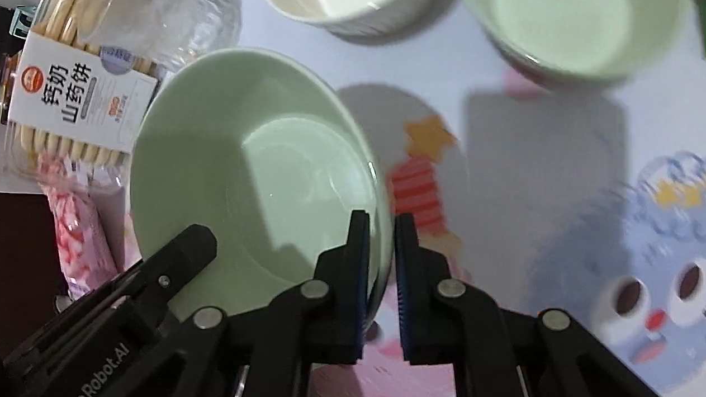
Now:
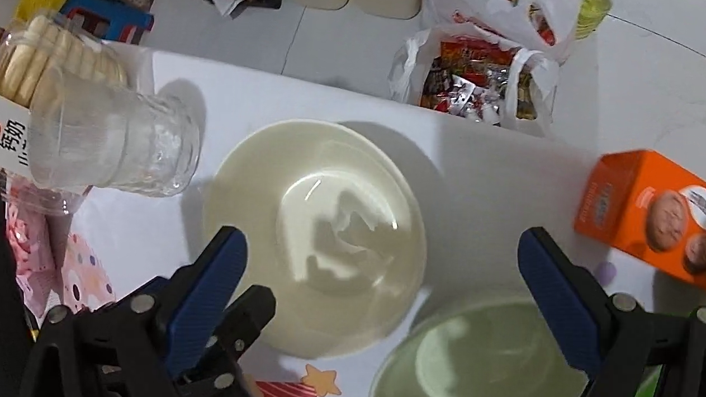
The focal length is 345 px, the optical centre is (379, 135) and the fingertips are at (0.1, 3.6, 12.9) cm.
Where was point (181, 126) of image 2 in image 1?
[220, 6]
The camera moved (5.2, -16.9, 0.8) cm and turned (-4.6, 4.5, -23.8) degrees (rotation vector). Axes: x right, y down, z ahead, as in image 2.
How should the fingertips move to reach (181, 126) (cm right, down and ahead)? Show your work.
In image 1: (220, 6)
Lens distortion: too large to triangulate
Estimated depth ≈ 21.3 cm
Right of the camera ≈ -13.9 cm
Down from the camera ≈ -0.6 cm
From the fingertips = (right, down, depth) - fingertips = (-13.9, -0.6, 21.3) - (0.1, 3.6, 12.9) = (-14.0, -4.2, 8.4) cm
If I closed now, would that point be between the fingertips? no
